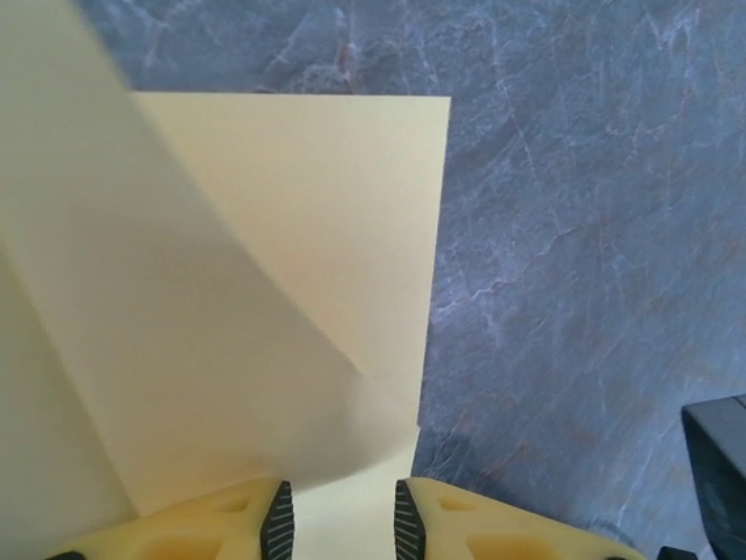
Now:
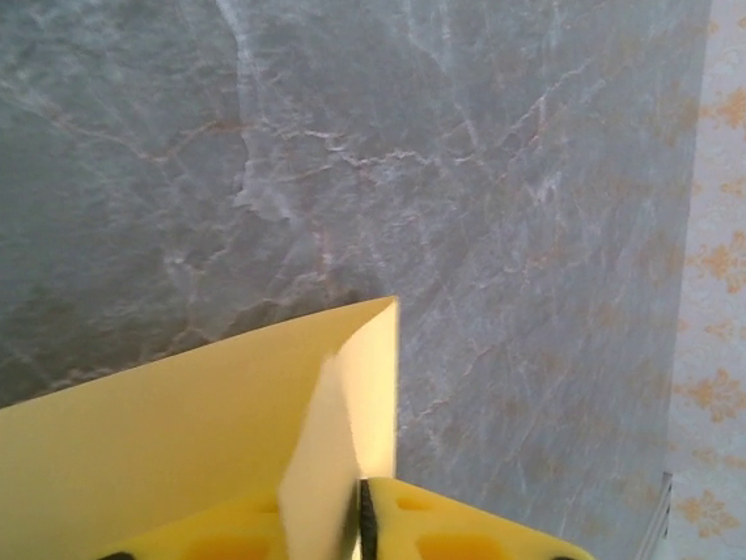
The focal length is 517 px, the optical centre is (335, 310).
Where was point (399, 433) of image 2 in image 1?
[448, 310]
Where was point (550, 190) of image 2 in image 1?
[682, 32]
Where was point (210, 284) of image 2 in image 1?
[176, 45]
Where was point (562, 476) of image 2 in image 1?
[652, 406]
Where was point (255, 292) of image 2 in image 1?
[246, 73]
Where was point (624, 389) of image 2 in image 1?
[744, 319]
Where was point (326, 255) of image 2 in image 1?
[352, 45]
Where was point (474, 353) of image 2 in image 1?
[555, 230]
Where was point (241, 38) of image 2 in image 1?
out of view
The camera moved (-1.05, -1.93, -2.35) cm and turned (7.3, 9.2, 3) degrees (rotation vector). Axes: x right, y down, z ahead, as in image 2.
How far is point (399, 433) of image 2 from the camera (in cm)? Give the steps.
In image 1: (448, 310)
Lens distortion: small
Corrected for the turn = (448, 310) rotated by (-7.3, -9.2, -3) degrees = (365, 372)
Parallax in y = 372 - 433 = -61 px
Pixels from centre = 372 - 310 = 62 px
Depth = (focal length × move down - pixels from centre × move ahead) / parallax = (517 × (-1.93) - 62 × (-2.35)) / (-61) = (-997.81 - (-145.7)) / (-61) = -852.11 / (-61) = 14.0 cm
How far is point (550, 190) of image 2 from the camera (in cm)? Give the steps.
In image 1: (682, 32)
Lens distortion: small
Corrected for the turn = (682, 32) rotated by (-7.3, -9.2, -3) degrees = (547, 117)
Parallax in y = 117 - 190 = -73 px
Pixels from centre = 117 - 310 = -193 px
Depth = (focal length × move down - pixels from centre × move ahead) / parallax = (517 × (-1.93) - (-193) × (-2.35)) / (-73) = (-997.81 - 453.55) / (-73) = -1451.36 / (-73) = 19.9 cm
